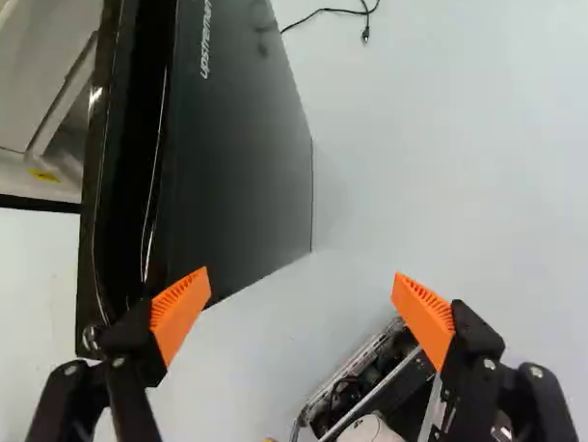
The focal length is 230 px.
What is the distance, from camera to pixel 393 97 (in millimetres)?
902

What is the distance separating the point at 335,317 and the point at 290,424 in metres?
0.433

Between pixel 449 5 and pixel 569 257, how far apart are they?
1052mm

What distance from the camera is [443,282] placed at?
0.810m

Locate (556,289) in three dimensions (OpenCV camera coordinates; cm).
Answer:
(92.2, 23.8, 74.0)

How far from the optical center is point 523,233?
77.6 centimetres

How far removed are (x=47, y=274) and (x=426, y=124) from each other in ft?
5.850

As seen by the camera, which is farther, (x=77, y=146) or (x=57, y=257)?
(x=57, y=257)

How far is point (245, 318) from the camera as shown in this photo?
0.883 m

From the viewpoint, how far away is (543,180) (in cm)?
77.6

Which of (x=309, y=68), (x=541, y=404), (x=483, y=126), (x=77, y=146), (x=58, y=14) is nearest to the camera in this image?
(x=541, y=404)

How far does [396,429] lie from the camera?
18.78 inches

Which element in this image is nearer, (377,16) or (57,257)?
(377,16)

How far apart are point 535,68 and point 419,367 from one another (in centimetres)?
113.6

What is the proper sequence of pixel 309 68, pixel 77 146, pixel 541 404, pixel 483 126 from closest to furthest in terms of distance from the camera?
pixel 541 404, pixel 77 146, pixel 483 126, pixel 309 68

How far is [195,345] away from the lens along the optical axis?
2.965ft

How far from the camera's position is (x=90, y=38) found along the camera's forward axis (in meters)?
0.303

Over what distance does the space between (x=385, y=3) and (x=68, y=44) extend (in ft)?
3.734

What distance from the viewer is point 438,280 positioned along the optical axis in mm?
814

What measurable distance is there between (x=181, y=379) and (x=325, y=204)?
0.891 m

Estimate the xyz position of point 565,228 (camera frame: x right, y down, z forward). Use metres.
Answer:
(0.962, 0.025, 0.751)

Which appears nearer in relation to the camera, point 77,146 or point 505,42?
point 77,146

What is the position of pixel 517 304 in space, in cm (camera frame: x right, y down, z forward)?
(78.7, 29.4, 75.8)
